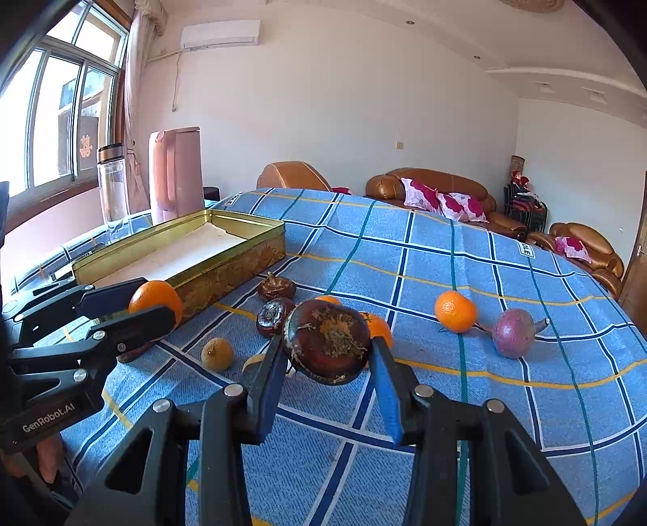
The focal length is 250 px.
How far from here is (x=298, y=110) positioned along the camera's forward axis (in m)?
2.098

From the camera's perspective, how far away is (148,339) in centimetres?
10.3

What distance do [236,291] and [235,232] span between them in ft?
0.576

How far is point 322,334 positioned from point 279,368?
0.076ft

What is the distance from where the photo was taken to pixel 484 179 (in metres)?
3.061

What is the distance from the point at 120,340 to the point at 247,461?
9.8 centimetres

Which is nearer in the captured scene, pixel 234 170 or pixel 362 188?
pixel 234 170

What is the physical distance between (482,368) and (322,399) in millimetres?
145

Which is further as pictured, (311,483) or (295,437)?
(295,437)

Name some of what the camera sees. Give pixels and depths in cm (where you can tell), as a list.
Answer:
- glass bottle [113, 186]
- pink kettle [176, 174]: 41.0 cm
- small tan fruit [217, 354]: 16.6 cm
- purple bulb [513, 331]: 18.0 cm
- dark brown round fruit [327, 342]: 10.1 cm

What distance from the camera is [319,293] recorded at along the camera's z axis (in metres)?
0.285

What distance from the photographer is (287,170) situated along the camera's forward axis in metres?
1.396

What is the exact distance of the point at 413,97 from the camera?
227.7cm

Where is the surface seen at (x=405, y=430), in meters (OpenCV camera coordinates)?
(0.024, 0.045, 0.061)

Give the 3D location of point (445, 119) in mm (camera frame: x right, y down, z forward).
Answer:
(1555, -2080, 2499)

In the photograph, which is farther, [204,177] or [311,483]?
[204,177]

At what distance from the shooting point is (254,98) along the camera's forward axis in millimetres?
1905

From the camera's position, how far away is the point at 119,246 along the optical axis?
0.276 m
